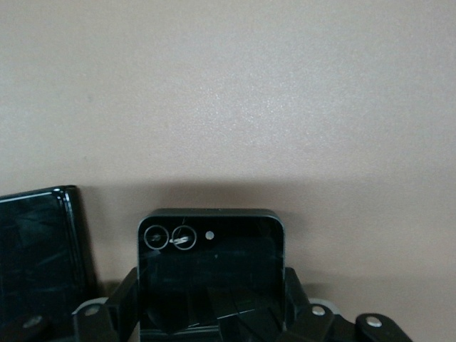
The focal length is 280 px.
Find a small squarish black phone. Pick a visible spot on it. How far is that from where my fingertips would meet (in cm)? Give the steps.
Where the fingertips would meet: at (212, 278), depth: about 16.4 cm
Small squarish black phone: at (211, 272), depth: about 13.0 cm
Forward = object depth - fingertip depth = 13.0 - 16.4 = -3.4 cm
Right of the fingertips: about 0.1 cm
Down from the fingertips: about -1.6 cm
Distance = sqrt(forward^2 + right^2 + down^2) = sqrt((-3.4)^2 + 0.1^2 + (-1.6)^2) = 3.8 cm
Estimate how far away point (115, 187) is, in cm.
14.5
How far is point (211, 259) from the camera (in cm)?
12.9
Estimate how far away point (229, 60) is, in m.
0.138
